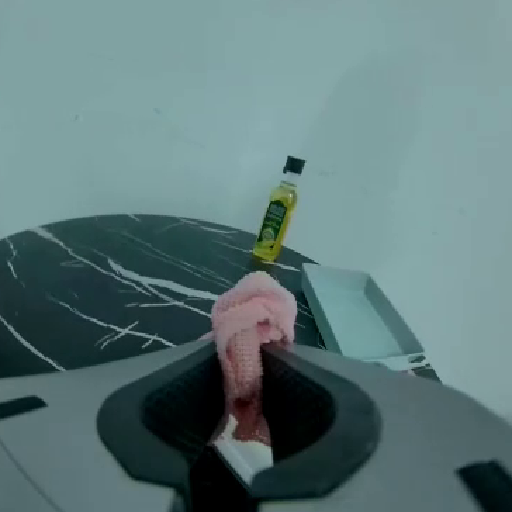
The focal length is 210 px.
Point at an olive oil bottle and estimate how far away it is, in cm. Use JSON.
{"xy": [284, 197], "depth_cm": 38.1}
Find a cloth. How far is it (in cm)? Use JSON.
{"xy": [256, 311], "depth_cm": 9.7}
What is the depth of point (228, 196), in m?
0.940
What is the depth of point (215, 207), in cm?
92.3
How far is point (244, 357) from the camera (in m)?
0.086
